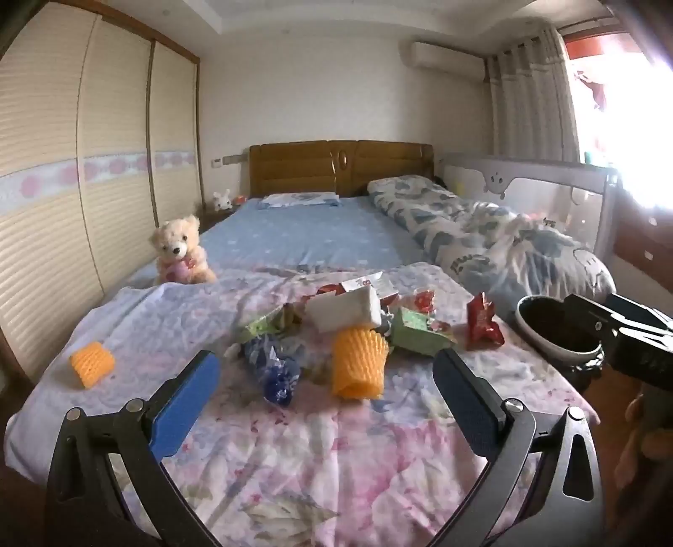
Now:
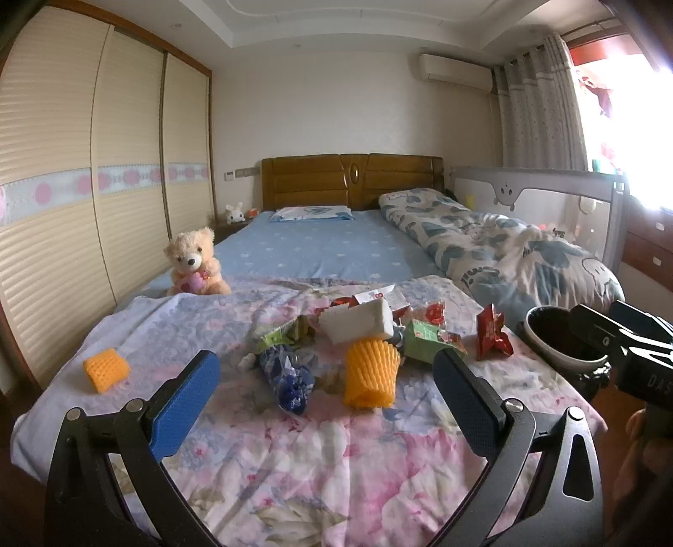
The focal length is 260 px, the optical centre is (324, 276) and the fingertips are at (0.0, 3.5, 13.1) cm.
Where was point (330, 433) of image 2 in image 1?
[317, 425]
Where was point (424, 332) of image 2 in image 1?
[413, 321]
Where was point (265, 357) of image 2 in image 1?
[250, 347]
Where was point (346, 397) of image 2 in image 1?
[333, 388]
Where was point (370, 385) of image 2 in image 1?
[358, 376]
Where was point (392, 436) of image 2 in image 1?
[381, 428]
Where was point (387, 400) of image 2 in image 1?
[376, 391]
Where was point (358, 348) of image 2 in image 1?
[345, 337]
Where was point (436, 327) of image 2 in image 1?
[425, 315]
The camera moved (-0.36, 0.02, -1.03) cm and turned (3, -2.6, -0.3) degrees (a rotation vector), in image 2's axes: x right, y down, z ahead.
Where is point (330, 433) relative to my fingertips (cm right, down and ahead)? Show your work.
In image 1: (317, 425)
Lens distortion: too large to triangulate
Estimated depth ≈ 23.7 cm
Right of the camera ≈ 0.6 cm
Down from the camera ≈ 16.4 cm
Offset = (right, down, depth) - fingertips = (0.6, 16.4, 23.7) - (0.0, 3.5, 13.1) = (0.6, 12.9, 10.6) cm
Between the fingers? no
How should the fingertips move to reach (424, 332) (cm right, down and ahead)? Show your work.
In image 1: (413, 321)
Lens distortion: small
With the camera's turn undone = (413, 321) rotated by (-3, 2.6, 0.3) degrees = (427, 337)
Parallax in y = 337 - 332 = 5 px, too small to triangulate
Estimated depth ≈ 31.8 cm
Right of the camera ≈ 13.1 cm
Down from the camera ≈ 7.3 cm
Offset = (right, down, depth) - fingertips = (13.1, 7.3, 31.8) - (0.0, 3.5, 13.1) = (13.1, 3.8, 18.7) cm
Between the fingers? no
